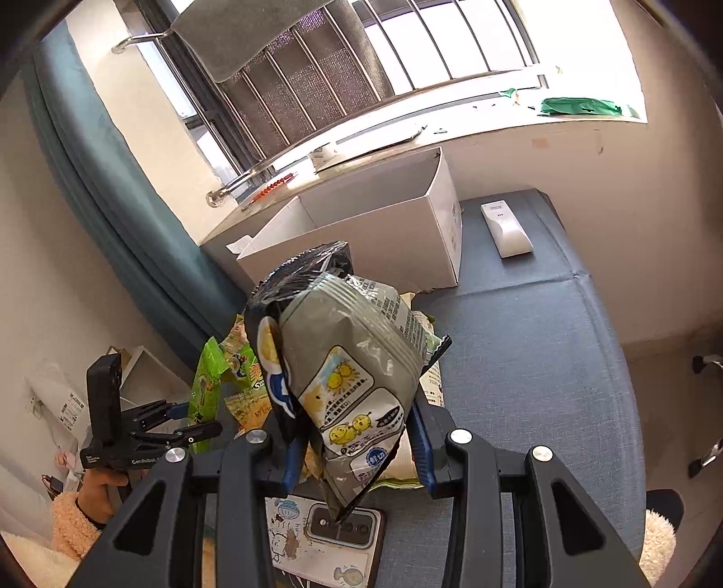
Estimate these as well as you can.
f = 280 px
Which is the more faraway one, the surface at column 124, row 325 or the surface at column 402, row 507? The surface at column 124, row 325.
Is it the surface at column 175, row 178 or the surface at column 490, row 411 that's closer to the camera? The surface at column 490, row 411.
How far apart, point to point, are the surface at column 402, row 507 and the surface at column 175, row 178, in centimeters? About 100.5 cm.
Where along the depth axis is the surface at column 385, row 220, counting from the camera, in centimeters? About 27.9 cm.
If you stretched a string from the surface at column 124, row 325 straight to the surface at column 141, row 314, how long would it be, in centimeters? About 8.9 cm.
The surface at column 141, row 314 is how far from the camera, in centimeters? About 86.2 cm.
